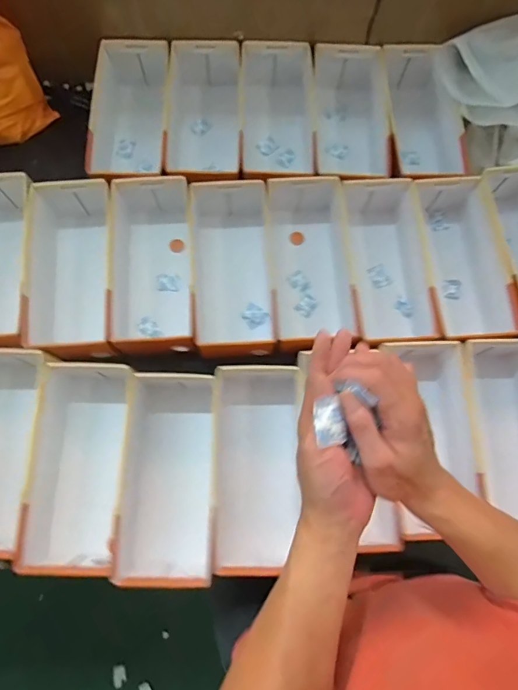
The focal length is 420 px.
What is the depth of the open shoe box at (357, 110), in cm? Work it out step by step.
Edges: (350, 45), (354, 177)
Actual size: about 24.3 cm
Apparent size = sqrt((354 - 350)^2 + (177 - 45)^2) = 132 px
Depth = focal length * actual size / apparent size = 420 * 24.3 / 132 = 77.3 cm
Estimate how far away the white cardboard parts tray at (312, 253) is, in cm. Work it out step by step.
Edges: (295, 178), (310, 346)
Actual size: about 28.4 cm
Apparent size = sqrt((310 - 295)^2 + (346 - 178)^2) = 169 px
Depth = focal length * actual size / apparent size = 420 * 28.4 / 169 = 70.6 cm
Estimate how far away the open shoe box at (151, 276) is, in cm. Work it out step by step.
Edges: (146, 178), (151, 353)
Actual size: about 28.9 cm
Apparent size = sqrt((151 - 146)^2 + (353 - 178)^2) = 175 px
Depth = focal length * actual size / apparent size = 420 * 28.9 / 175 = 69.4 cm
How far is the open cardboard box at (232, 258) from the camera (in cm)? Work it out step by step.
Edges: (227, 180), (237, 355)
Actual size: about 29.1 cm
Apparent size = sqrt((237 - 227)^2 + (355 - 180)^2) = 175 px
Depth = focal length * actual size / apparent size = 420 * 29.1 / 175 = 69.8 cm
